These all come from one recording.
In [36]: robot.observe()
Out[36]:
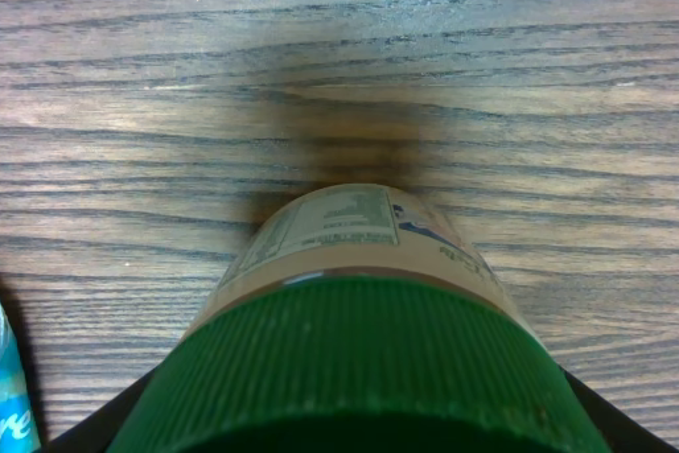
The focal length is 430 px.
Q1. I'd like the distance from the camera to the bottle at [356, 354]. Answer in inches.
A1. 2.1 in

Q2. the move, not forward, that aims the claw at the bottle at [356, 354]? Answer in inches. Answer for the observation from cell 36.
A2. Left 0.1 in, up 1.3 in

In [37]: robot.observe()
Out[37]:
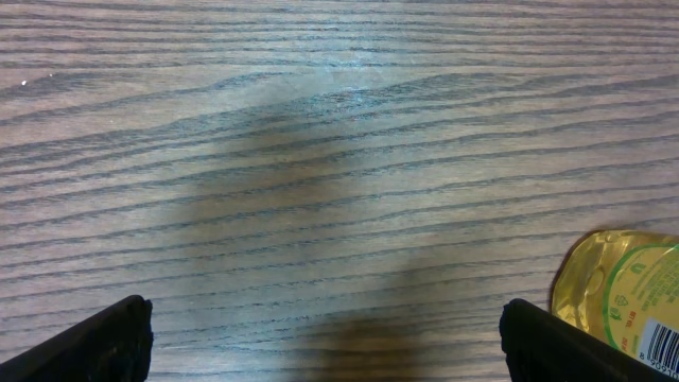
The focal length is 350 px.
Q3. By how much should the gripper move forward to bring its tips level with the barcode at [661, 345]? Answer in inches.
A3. 0.5 in

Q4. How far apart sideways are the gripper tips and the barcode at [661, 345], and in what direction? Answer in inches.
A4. Right 4.4 in

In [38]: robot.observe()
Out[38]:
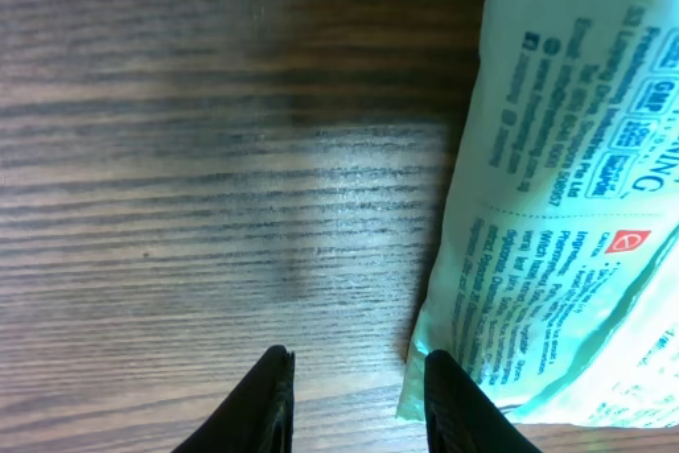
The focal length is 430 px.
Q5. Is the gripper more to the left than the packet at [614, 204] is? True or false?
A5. True

